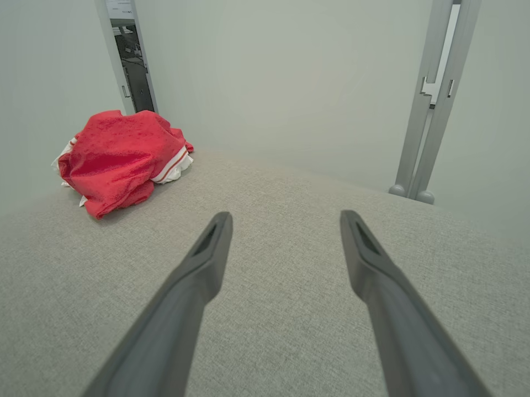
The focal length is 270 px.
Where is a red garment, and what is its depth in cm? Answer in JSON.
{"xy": [130, 146], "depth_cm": 39.3}
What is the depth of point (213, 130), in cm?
100.9
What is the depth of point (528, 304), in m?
0.232
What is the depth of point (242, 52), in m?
0.801
